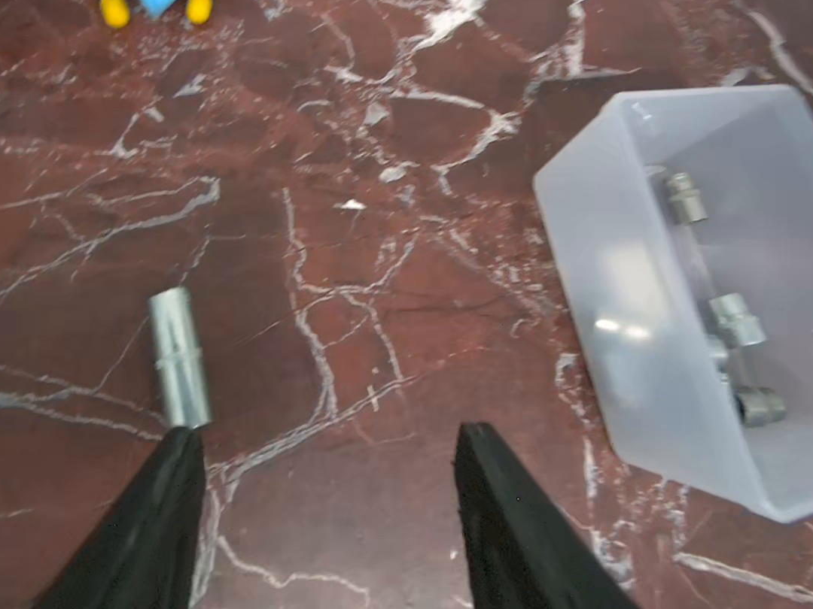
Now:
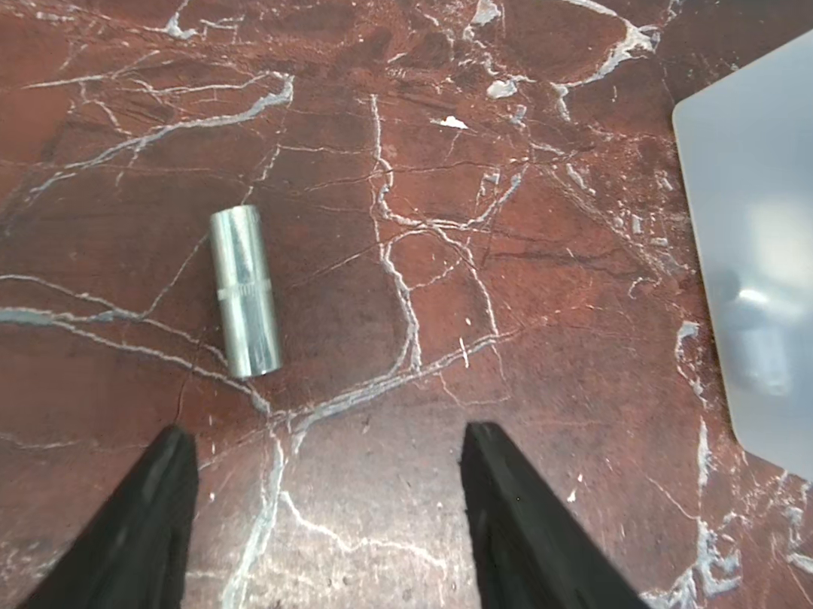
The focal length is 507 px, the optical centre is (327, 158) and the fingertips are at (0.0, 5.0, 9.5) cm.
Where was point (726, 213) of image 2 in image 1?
[579, 258]
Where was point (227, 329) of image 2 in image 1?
[165, 394]
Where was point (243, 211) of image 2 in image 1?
[175, 292]
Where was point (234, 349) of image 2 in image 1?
[170, 410]
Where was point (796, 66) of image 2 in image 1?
[599, 142]
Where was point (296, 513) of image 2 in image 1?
[232, 555]
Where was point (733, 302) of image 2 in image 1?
[593, 332]
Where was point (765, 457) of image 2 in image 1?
[644, 467]
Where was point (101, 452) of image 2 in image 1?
[56, 516]
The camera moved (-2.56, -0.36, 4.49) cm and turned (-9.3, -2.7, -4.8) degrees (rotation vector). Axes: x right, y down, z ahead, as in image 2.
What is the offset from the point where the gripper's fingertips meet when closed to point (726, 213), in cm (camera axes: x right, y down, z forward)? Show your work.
In image 1: (579, 258)
Lens distortion: small
Without the rotation = (579, 258) rotated by (9.3, 2.7, 4.8) degrees = (598, 198)
Disparity in x = 598 - 726 = -128 px
Pixels from centre = 598 - 327 = 271 px
Depth = (focal length * move right - pixels from centre * move ahead) / disparity = (507 * (-2.56) - 271 * 4.49) / (-128) = (-1297.92 - 1216.79) / (-128) = -2514.71 / (-128) = 19.6 cm
Right of the camera: about 15.5 cm
Down from the camera: about 2.0 cm
Offset = (right, down, depth) - fingertips = (15.5, 2.0, 19.6) - (0.0, 5.0, 9.5) = (15.5, -3.0, 10.1) cm
Between the fingers? no
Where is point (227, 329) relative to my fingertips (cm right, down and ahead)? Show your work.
In image 1: (165, 394)
Lens distortion: small, but non-square pixels can throw off triangulation
Depth by eye: about 15.3 cm
Right of the camera: about -3.0 cm
Down from the camera: about 4.9 cm
Offset = (right, down, depth) - fingertips = (-3.0, 4.9, 15.3) - (0.0, 5.0, 9.5) = (-3.0, -0.1, 5.8) cm
Between the fingers? no
